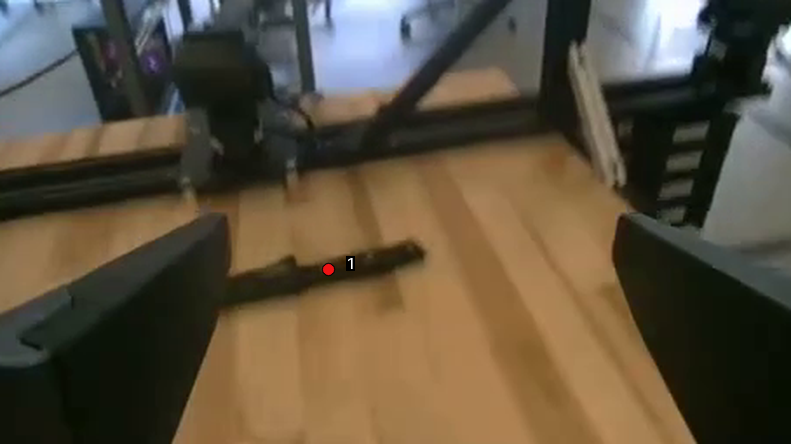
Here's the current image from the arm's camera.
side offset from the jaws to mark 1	Left: 6 cm.
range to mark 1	47 cm.
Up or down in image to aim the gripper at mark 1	Down.
